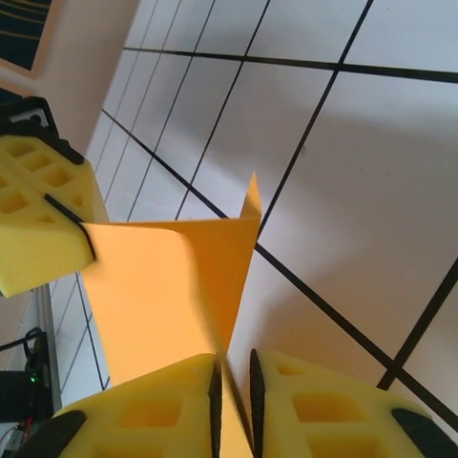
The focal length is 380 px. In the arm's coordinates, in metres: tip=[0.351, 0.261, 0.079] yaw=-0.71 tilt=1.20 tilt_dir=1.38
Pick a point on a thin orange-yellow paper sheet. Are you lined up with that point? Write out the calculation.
Thin orange-yellow paper sheet: pixel (147, 277)
Where the gripper would land, going straight down: (389, 385)
Error right in the image: about -0.026 m
Error up in the image: about 0.030 m
Image right, in the arm's axes = (cos(yaw), sin(yaw)) = (cos(-0.71), sin(-0.71)) = (0.758, -0.652)
Image up, in the arm's axes = (-sin(yaw), cos(yaw)) = (0.652, 0.758)
Move = error right * image right + error up * image up = -0.026 * (0.758, -0.652) + 0.030 * (0.652, 0.758) = (0.000, 0.040) m
Goal = tip + move = (0.351, 0.261) + (0.000, 0.040) = (0.351, 0.301) m
Length of the move = sqrt(0.000^2 + 0.040^2) = 0.040 m
Lined up (within 0.02 m)? 0.040 >= 0.02, so no
